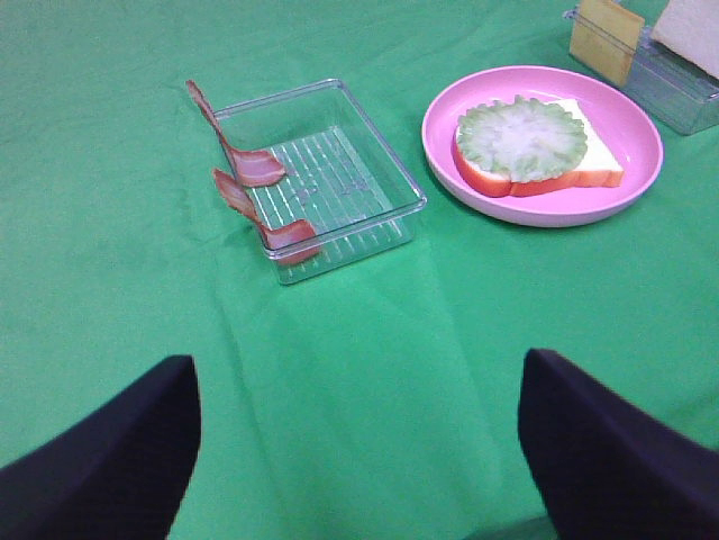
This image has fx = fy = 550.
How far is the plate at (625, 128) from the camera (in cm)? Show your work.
Real size ≈ 20.6 cm
Edge pixels: (424, 146), (662, 146)
Apparent size = 662 − 424 = 238 px
Depth = focal length × real size ÷ apparent size = 550 × 20.6 ÷ 238 = 47.6 cm
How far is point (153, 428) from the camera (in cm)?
9.5
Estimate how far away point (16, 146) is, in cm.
57.1
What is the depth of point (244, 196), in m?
0.417
